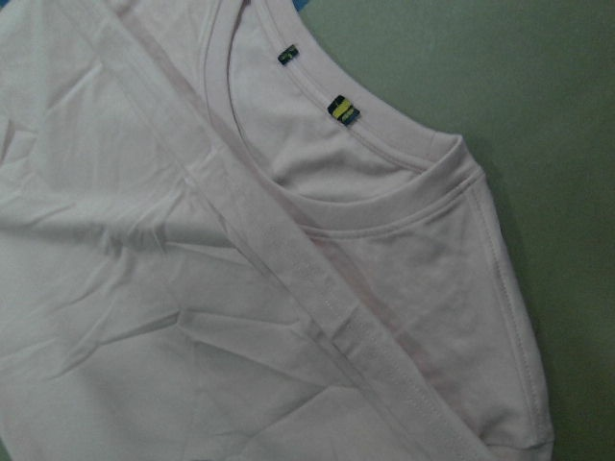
What's the range from the camera to the spot at (36, 76) in mm? 332mm
Could you estimate how far the spot at (224, 312) is from the camera in mm? 274mm
How far does the spot at (36, 76) sit from the spot at (76, 25) in mm? 50mm
Looking at this photo, is the spot at (205, 202) or the spot at (552, 210) farther from where the picture was taken? the spot at (205, 202)
distance camera the spot at (76, 25)
In mm, please. 322mm
